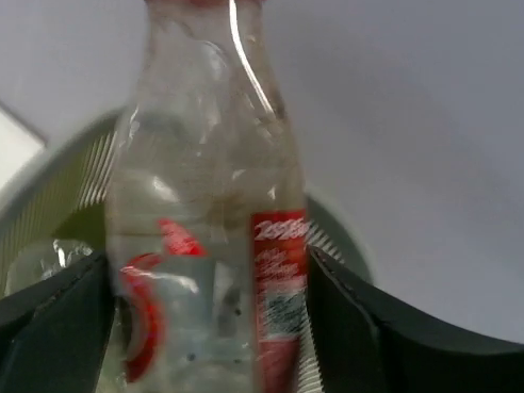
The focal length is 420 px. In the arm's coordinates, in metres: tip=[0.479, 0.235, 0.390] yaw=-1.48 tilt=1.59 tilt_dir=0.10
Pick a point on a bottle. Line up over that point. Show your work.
Bottle: at (206, 225)
Going straight down, the gripper lands at: (211, 256)
Offset right in the image ≈ -0.013 m
Offset up in the image ≈ -0.007 m, after correcting for the viewing angle (in raw pixels, the point is above the landing spot)
Image right, in the arm's axes = (cos(yaw), sin(yaw)) = (cos(-1.48), sin(-1.48)) = (0.091, -0.996)
Image up, in the arm's axes = (-sin(yaw), cos(yaw)) = (0.996, 0.091)
Move = offset right × image right + offset up × image up = -0.013 × (0.091, -0.996) + (-0.007) × (0.996, 0.091) = (-0.008, 0.012) m
Target = tip + move = (0.479, 0.235) + (-0.008, 0.012) = (0.471, 0.247) m
Distance to move = √((-0.008)² + 0.012²) = 0.014 m
Lined up before the move (within 0.02 m)? 0.014 < 0.02, so yes
